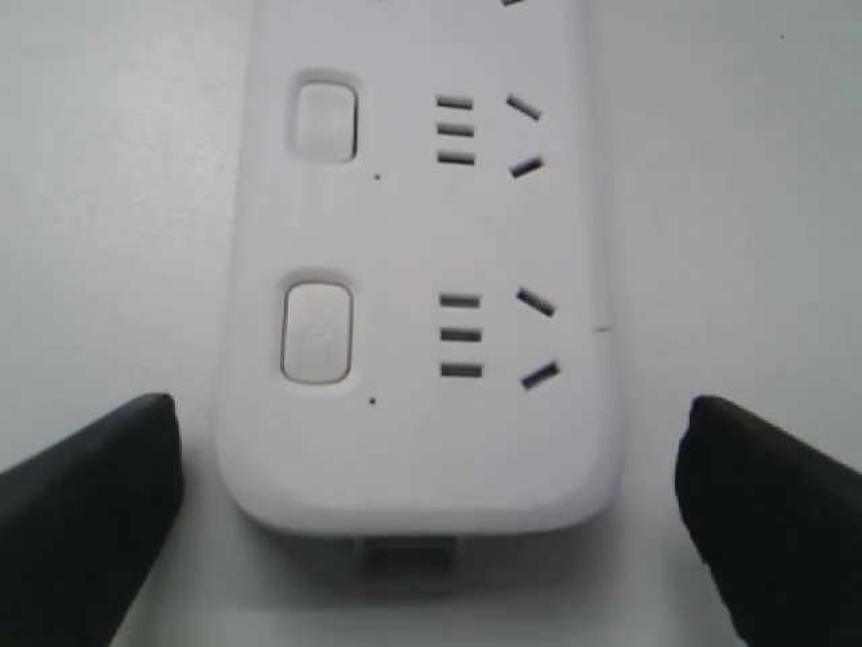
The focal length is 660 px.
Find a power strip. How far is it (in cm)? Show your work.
Pixel: (420, 376)
Opposite edges: (233, 268), (601, 268)
Apparent size = 601 - 233 = 368 px
Actual size ~ 6.8 cm
Distance = focal length * actual size / apparent size = 660 * 6.8 / 368 = 12.2 cm
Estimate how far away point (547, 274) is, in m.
0.124
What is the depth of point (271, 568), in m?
0.125
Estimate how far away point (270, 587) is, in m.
0.124
